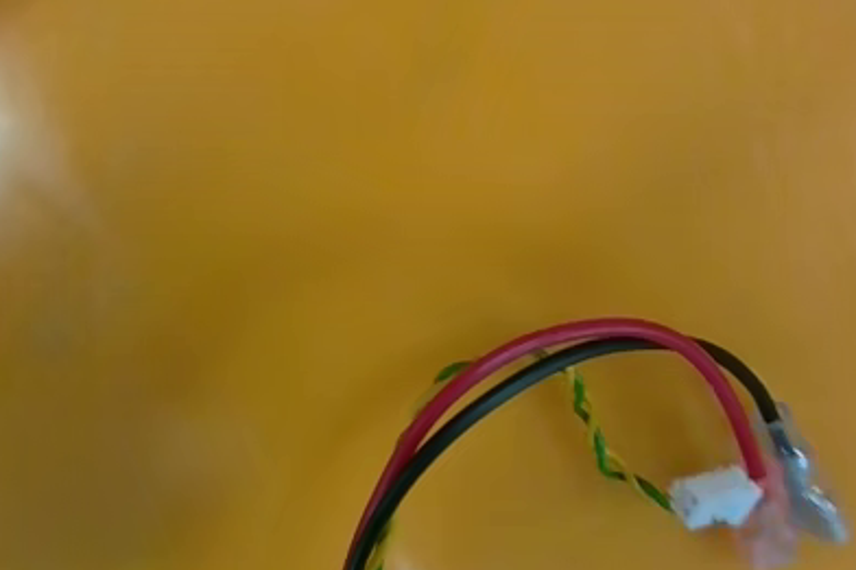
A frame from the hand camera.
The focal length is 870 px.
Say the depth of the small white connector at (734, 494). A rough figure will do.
In this image, the depth of the small white connector at (734, 494) is roughly 12 cm.
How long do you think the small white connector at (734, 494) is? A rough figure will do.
The longest visible dimension of the small white connector at (734, 494) is 1 cm.
